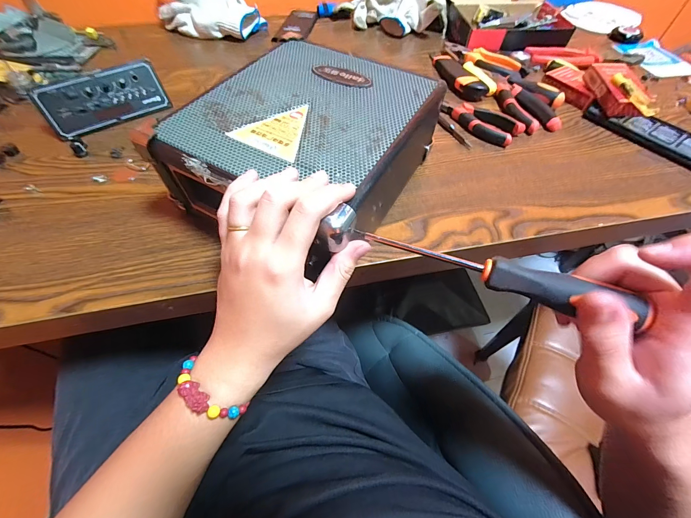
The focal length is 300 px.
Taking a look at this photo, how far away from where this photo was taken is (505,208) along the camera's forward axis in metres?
0.352

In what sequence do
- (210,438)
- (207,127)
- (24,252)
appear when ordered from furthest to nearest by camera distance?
(24,252) > (207,127) > (210,438)

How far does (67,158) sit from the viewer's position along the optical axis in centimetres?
38.8

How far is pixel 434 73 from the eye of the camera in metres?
0.530

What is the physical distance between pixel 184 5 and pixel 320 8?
10.65 inches

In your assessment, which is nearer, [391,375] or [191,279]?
[191,279]

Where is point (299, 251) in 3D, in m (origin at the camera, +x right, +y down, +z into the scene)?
(-0.031, -0.005, 0.203)

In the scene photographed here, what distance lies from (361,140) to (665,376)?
0.258 m

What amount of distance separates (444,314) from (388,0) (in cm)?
85.1

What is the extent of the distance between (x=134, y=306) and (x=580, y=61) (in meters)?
0.768

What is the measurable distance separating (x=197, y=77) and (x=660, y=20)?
1.256 meters

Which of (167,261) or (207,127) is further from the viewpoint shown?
(167,261)

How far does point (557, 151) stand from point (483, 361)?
739 mm

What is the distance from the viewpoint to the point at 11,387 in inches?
24.56

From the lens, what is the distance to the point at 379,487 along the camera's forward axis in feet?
0.765

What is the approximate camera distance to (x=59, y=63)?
1.651 ft

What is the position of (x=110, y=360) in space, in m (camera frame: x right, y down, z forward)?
(-0.322, 0.138, 0.414)

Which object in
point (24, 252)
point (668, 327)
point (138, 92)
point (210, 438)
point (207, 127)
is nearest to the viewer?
point (668, 327)

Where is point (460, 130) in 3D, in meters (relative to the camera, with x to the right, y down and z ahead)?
(0.165, -0.184, 0.432)

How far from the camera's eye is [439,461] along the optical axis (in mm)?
318

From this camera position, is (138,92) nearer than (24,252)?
No

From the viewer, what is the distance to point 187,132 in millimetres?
265

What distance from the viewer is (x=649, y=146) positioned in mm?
413
